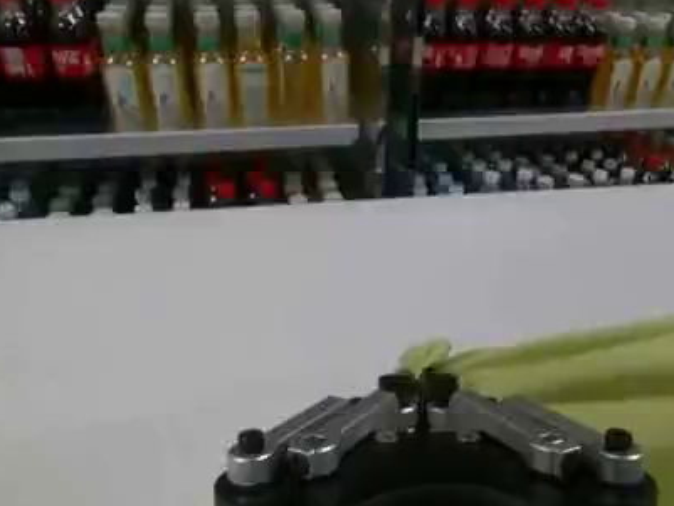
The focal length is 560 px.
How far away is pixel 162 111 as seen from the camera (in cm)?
98.4

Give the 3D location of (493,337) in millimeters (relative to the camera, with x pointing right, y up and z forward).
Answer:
(109, -58, 379)

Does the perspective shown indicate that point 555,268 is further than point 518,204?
No

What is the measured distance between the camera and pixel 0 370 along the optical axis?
35.2cm

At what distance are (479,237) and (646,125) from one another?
2.961ft

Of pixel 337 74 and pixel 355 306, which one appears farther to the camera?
pixel 337 74

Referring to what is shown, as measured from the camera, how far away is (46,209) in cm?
106.7

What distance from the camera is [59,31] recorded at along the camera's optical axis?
90.3 centimetres

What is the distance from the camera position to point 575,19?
107.6 centimetres

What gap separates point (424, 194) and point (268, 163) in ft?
1.117

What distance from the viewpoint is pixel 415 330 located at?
1.270ft

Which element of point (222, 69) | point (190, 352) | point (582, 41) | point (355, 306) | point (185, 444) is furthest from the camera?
point (582, 41)

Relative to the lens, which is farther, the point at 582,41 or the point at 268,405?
the point at 582,41

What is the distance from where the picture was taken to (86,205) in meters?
1.097

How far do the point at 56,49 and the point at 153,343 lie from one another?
0.732m

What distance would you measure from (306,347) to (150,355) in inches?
3.90

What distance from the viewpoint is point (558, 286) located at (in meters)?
0.435

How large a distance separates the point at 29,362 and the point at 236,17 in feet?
2.506

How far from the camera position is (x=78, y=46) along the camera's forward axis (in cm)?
91.9

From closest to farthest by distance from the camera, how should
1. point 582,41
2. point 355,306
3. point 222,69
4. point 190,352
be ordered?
point 190,352, point 355,306, point 222,69, point 582,41

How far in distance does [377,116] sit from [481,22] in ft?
0.978

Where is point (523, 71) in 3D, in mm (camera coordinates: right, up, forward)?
(380, 369, 1093)

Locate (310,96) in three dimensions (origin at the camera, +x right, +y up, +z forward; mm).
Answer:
(-47, 289, 1031)
